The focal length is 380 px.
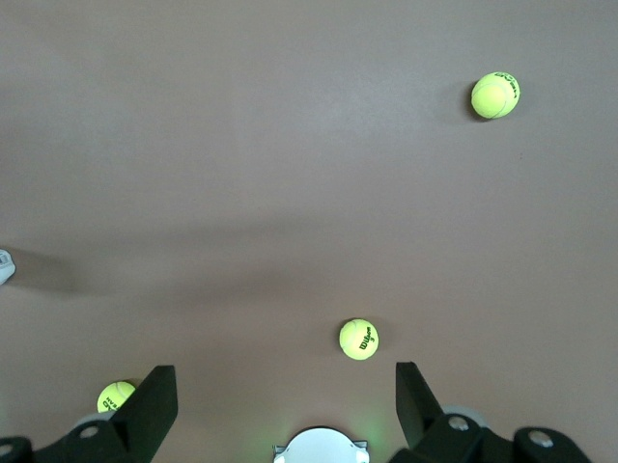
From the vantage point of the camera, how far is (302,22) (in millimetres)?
580

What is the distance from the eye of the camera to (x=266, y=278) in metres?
0.670

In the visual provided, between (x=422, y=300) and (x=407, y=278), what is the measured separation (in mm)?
51

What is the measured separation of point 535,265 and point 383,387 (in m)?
0.355

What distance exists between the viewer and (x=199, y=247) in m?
0.660

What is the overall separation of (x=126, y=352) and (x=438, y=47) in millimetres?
768

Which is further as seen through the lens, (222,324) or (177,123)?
(222,324)

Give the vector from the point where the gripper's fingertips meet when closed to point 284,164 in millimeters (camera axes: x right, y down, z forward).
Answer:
(-34, -175, 463)

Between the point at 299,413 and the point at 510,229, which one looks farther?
the point at 299,413

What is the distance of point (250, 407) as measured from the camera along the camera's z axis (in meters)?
0.726

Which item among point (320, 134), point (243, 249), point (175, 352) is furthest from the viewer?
point (175, 352)

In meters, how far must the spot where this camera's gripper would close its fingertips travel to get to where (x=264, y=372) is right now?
0.589

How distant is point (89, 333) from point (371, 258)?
54.5 centimetres

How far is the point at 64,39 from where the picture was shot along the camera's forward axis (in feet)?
1.938

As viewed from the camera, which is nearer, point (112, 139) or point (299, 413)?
point (112, 139)

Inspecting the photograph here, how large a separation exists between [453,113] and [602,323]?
474 mm

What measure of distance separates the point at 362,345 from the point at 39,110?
66.8 cm

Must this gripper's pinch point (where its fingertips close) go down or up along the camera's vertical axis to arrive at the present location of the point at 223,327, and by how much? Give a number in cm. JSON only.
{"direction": "down", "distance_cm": 11.6}

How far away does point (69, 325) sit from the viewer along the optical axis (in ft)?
2.285

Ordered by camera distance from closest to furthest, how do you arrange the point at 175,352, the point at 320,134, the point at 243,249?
the point at 320,134 < the point at 243,249 < the point at 175,352

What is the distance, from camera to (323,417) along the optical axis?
0.728 metres

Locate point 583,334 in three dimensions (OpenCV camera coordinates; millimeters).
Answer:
(501, 186, 680)

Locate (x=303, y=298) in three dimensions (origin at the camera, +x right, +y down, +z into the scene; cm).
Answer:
(-1.4, 11.9, 67.7)

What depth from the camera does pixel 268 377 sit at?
71.2 cm

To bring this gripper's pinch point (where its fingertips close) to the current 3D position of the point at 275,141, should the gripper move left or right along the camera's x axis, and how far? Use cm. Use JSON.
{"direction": "left", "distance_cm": 4.8}

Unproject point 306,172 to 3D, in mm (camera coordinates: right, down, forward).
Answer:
(-8, -102, 629)

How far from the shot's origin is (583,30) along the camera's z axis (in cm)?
57.5
